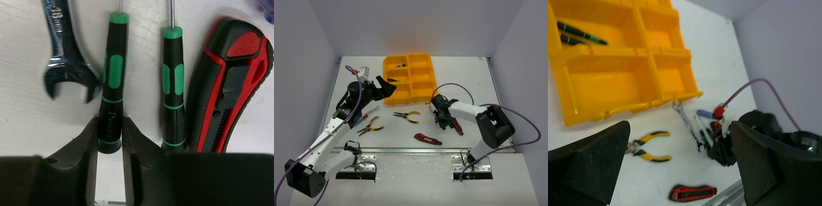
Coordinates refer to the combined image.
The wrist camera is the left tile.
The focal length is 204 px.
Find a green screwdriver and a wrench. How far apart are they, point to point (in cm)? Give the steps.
Green screwdriver: at (113, 81), depth ≈ 11.4 cm
Wrench: at (59, 42), depth ≈ 10.7 cm
Difference in the image plane ≈ 3.5 cm
Depth difference = 11.4 - 10.7 = 0.7 cm
Straight-line distance = √(difference in the image plane² + depth difference²) = √(3.5² + 0.7²) = 3.6 cm
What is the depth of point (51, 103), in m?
0.134
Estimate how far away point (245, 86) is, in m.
0.119
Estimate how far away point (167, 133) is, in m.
0.144
